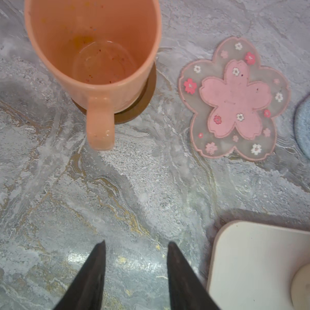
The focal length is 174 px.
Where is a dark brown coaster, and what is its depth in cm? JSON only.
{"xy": [140, 107], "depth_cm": 21.0}
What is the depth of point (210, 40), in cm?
23.1
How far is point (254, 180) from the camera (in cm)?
23.4
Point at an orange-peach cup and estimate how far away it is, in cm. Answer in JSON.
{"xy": [95, 48], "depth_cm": 19.9}
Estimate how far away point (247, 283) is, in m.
0.227
